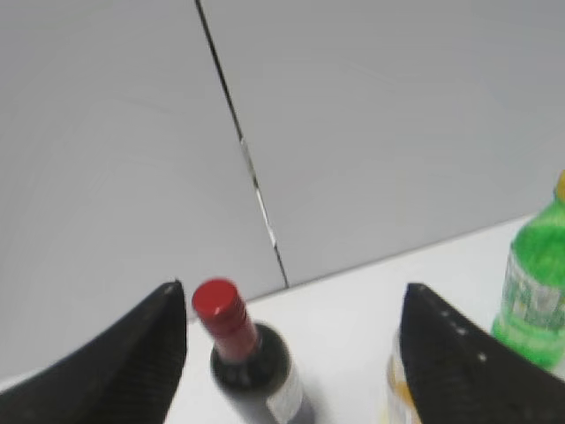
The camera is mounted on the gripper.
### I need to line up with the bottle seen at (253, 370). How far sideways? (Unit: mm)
24 to the left

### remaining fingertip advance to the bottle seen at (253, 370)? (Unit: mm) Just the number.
144

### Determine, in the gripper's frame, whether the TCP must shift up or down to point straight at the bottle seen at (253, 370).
down

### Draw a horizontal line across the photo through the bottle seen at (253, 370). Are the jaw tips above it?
yes

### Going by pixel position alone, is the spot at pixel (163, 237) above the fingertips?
yes

